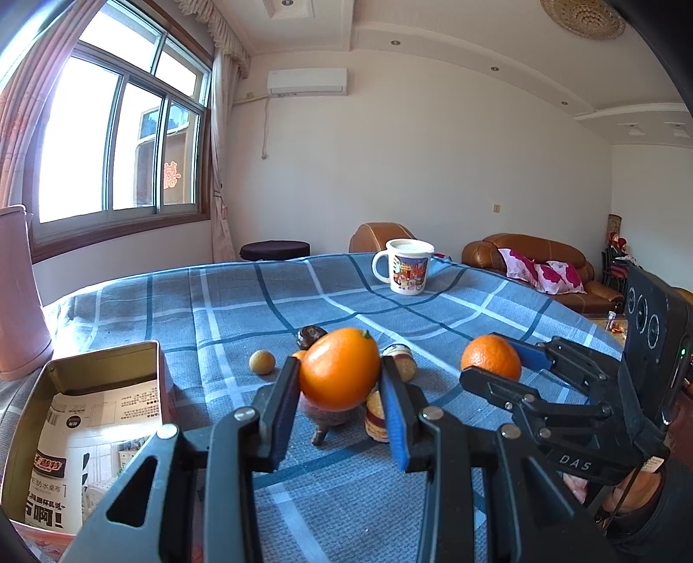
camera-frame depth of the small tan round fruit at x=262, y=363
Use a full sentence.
The distance from the camera to the small tan round fruit at x=262, y=363 is 0.256 m.
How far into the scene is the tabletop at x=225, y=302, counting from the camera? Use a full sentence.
The distance between the camera and the tabletop at x=225, y=302 comes out to 0.415 m.
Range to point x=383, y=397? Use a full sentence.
The image puts point x=383, y=397 at a depth of 0.102 m.
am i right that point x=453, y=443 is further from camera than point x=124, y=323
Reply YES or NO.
NO
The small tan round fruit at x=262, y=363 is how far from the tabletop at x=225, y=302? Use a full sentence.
Going straight from the tabletop at x=225, y=302 to the small tan round fruit at x=262, y=363 covers 0.202 m.
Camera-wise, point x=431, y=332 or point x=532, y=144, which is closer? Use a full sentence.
Weighing point x=431, y=332 against point x=532, y=144 for camera distance, the nearer is point x=431, y=332.
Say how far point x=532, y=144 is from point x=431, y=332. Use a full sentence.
Point x=532, y=144 and point x=431, y=332 are 3.438 m apart.
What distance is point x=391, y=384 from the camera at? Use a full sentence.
The distance between the camera and point x=391, y=384 comes out to 0.096 m.
